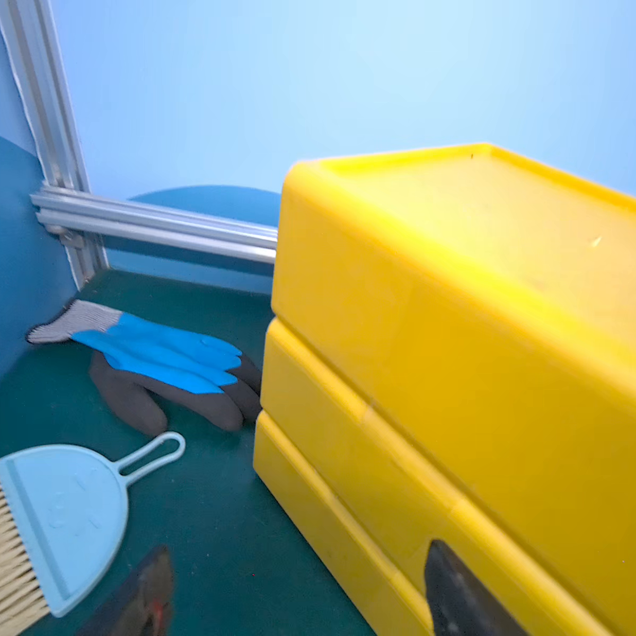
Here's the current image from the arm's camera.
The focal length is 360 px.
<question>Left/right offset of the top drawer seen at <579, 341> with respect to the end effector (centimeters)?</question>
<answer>right: 7 cm</answer>
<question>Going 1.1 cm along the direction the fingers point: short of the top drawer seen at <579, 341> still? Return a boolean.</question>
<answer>true</answer>
